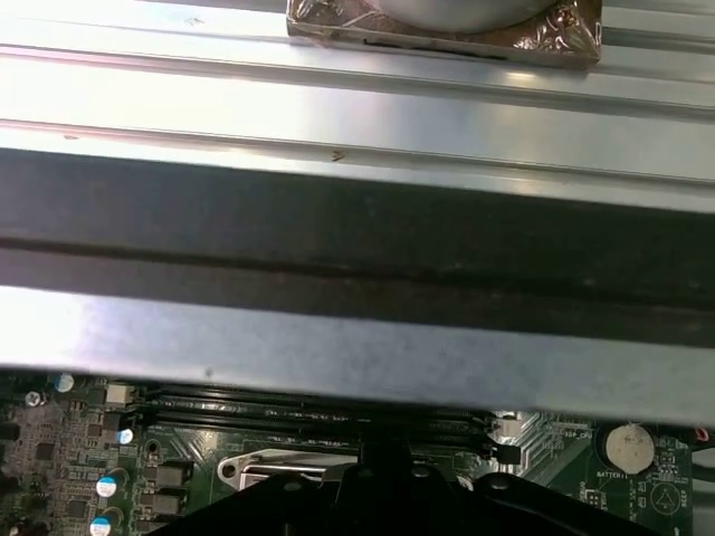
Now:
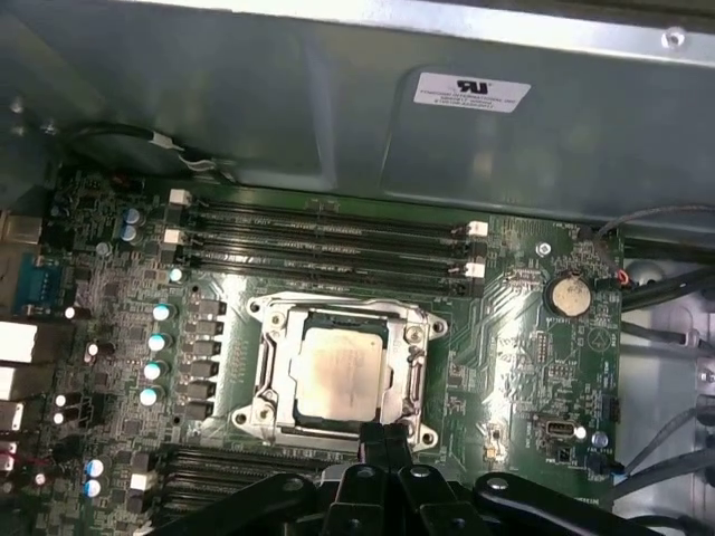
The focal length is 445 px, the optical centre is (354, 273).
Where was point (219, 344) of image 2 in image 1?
hidden
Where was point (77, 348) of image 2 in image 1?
[2, 532]
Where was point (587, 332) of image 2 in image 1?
[649, 489]
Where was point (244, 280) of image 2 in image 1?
[214, 436]
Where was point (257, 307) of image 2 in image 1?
[232, 470]
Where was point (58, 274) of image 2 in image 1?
out of view
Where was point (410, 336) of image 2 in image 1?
hidden
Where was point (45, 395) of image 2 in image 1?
out of view
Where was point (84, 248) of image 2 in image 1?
[11, 397]
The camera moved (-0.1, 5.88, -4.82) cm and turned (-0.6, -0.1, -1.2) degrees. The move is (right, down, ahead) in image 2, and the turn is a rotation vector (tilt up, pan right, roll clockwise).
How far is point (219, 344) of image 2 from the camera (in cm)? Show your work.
In image 1: hidden, so can't triangulate
Depth by eye ≈ 22.3 cm
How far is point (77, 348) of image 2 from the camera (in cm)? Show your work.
In image 1: (2, 532)
Lens distortion: small
Corrected for the turn = (2, 532) rotated by (0.6, 0.1, 1.2) degrees = (0, 518)
Parallax in y = 518 - 348 = 170 px
Pixels from centre = 518 - 273 = 245 px
Depth = (focal length × move down - pixels from centre × move ahead) / parallax = (445 × 5.88 - 245 × (-4.82)) / 170 = (2616.6 - (-1180.9)) / 170 = 3797.5 / 170 = 22.3 cm
